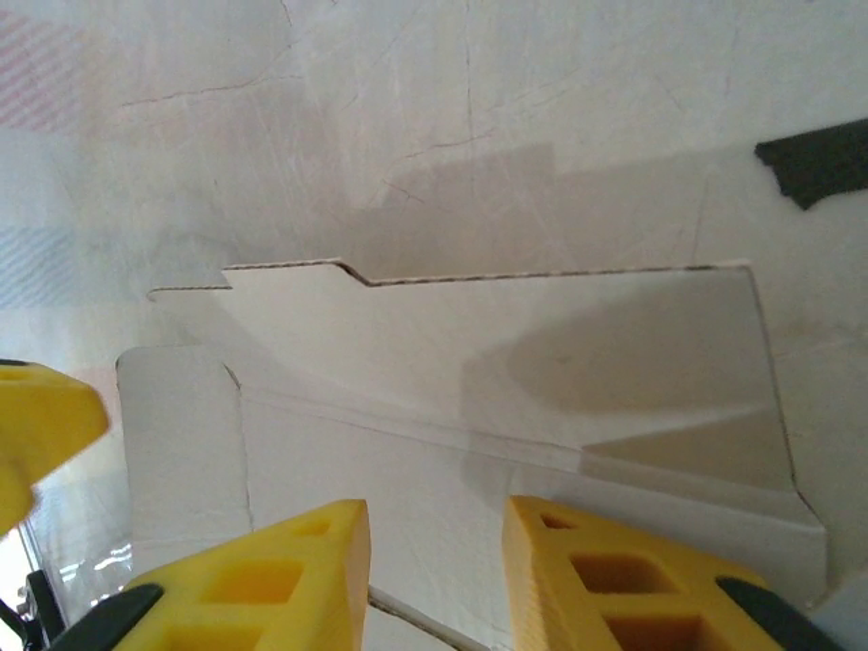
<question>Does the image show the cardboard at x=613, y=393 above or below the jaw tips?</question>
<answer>Above</answer>
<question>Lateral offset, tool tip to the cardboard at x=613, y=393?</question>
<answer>Right by 26 millimetres</answer>
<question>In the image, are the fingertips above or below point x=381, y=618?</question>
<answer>Above</answer>
